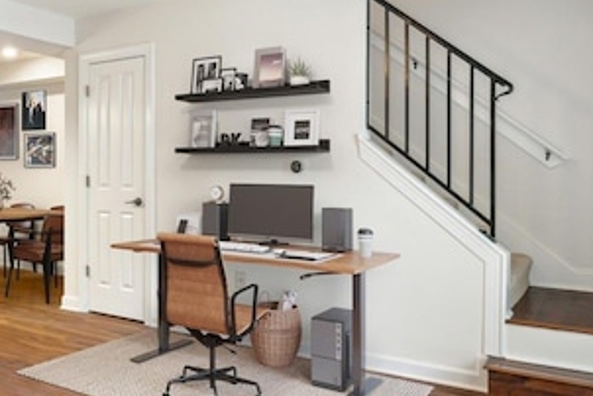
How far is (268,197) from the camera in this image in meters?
4.18

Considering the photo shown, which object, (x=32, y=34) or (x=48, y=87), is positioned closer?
(x=32, y=34)

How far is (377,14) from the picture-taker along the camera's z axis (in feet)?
16.4

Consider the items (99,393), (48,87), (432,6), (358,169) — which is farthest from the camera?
(48,87)

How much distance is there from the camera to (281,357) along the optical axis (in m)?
3.97

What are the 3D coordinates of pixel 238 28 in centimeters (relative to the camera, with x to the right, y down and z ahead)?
(-44, -124, 449)

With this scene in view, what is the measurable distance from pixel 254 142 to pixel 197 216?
725mm

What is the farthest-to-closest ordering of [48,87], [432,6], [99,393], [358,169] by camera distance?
[48,87] > [432,6] > [358,169] > [99,393]

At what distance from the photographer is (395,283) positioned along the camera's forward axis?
4.04m

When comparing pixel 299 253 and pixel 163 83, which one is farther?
pixel 163 83

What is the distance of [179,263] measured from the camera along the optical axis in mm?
3270

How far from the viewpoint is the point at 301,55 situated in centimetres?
428

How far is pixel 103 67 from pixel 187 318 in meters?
2.73

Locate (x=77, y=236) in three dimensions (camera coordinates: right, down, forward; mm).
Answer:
(-1921, 338, 5166)

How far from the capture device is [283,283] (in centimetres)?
439

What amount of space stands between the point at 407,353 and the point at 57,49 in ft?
12.3

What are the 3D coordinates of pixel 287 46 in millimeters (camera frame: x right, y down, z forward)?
(-82, -1057, 4326)

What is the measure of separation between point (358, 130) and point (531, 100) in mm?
1519

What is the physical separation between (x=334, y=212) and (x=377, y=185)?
322 millimetres

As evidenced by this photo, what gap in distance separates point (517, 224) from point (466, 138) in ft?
2.46

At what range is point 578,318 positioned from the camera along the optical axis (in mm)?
3870

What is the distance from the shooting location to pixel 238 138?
450 centimetres

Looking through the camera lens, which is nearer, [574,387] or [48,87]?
[574,387]
